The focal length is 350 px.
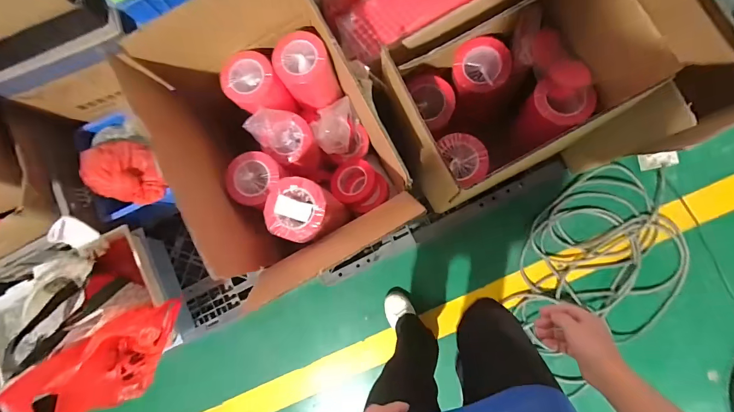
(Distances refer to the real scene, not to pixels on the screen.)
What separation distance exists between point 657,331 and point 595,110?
77.3 centimetres

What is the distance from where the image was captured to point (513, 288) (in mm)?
1122

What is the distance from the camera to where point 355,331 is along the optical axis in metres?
1.225

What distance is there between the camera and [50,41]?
3.008ft

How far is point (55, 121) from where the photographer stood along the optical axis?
3.125 feet

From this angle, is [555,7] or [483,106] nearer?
[555,7]

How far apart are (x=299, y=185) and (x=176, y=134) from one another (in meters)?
0.288

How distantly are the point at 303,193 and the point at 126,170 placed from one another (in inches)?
23.99

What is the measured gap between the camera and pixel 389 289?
1143 millimetres

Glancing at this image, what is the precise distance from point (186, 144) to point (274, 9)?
15.72 inches

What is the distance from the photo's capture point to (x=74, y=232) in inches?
36.40

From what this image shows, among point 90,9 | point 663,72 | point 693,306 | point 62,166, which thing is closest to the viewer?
point 663,72

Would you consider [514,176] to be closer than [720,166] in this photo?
Yes

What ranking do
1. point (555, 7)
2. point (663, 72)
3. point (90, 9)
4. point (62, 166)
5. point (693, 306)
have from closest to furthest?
point (663, 72) < point (555, 7) < point (90, 9) < point (62, 166) < point (693, 306)

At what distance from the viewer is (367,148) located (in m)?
0.964

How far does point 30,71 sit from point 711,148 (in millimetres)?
2003

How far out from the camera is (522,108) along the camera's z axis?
0.848 metres

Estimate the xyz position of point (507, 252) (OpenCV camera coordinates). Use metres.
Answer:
(0.443, 0.146, 1.107)

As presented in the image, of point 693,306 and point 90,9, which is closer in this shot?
point 90,9

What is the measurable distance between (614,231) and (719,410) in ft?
1.867

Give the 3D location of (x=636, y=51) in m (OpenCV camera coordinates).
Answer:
(0.474, -0.271, 0.617)

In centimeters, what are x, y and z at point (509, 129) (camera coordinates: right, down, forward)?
(36.1, -19.3, 88.9)

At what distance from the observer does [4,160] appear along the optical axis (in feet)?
3.178
